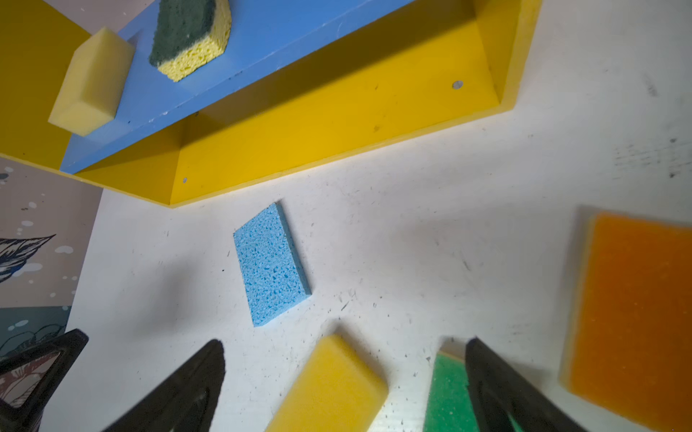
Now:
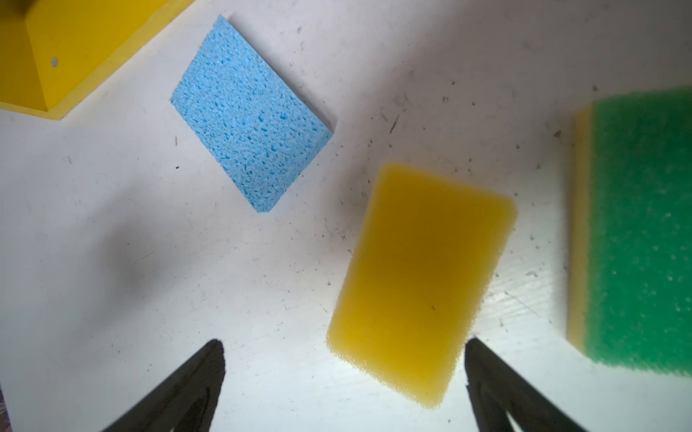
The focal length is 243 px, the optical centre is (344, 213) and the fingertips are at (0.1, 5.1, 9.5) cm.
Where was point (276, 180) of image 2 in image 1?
[270, 312]
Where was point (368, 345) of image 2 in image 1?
out of view
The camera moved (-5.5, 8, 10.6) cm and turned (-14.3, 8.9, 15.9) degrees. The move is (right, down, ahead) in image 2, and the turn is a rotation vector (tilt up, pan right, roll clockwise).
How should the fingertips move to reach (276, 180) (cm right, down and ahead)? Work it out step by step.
Same point in image 1: (270, 312)
Lens distortion: small, but non-square pixels can throw off triangulation
Estimated depth ≈ 16.7 cm
Right of the camera ≈ -4.7 cm
Down from the camera ≈ -2.1 cm
From the fingertips = (right, down, depth) - fingertips = (-4.7, -2.1, 16.7) - (0.1, 5.1, 9.5) = (-4.8, -7.2, 7.2) cm
Between the fingers? no
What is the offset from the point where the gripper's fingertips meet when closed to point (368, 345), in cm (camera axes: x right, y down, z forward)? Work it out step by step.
Same point in image 1: out of view, so can't triangulate
Estimated depth ≈ 13.9 cm
Right of the camera ≈ 1.4 cm
Down from the camera ≈ 7.0 cm
From the fingertips = (right, down, depth) - fingertips = (1.4, 7.0, 13.9) - (0.1, 5.1, 9.5) = (1.3, 1.9, 4.4) cm
Between the fingers? no
